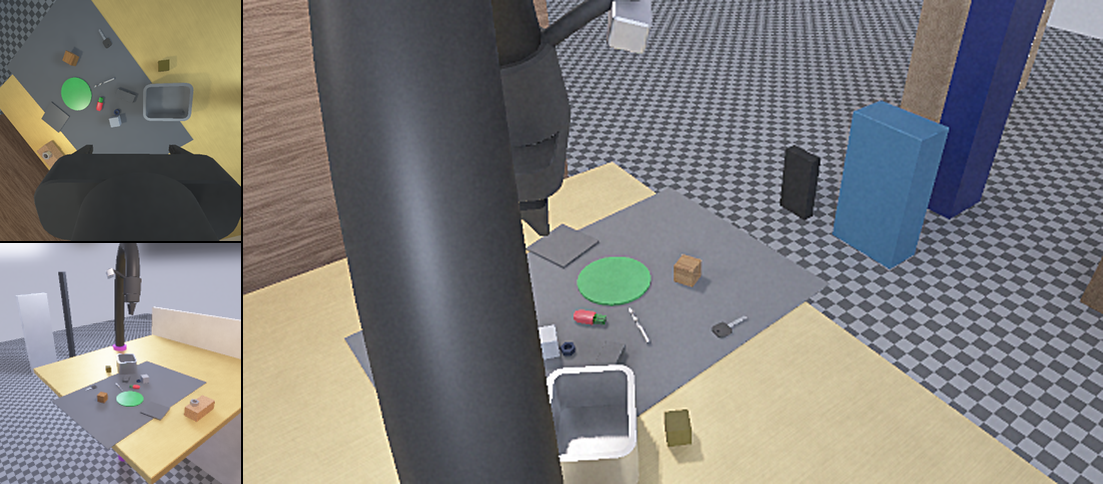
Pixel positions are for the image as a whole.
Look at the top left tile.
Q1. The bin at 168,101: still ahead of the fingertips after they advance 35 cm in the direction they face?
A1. No

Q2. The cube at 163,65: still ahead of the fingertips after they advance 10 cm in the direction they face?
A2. Yes

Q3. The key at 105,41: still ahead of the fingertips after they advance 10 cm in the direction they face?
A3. Yes

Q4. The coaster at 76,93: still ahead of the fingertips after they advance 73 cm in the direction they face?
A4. No

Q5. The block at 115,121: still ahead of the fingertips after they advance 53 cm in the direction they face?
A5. No

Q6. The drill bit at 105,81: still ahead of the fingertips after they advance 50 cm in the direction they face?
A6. No

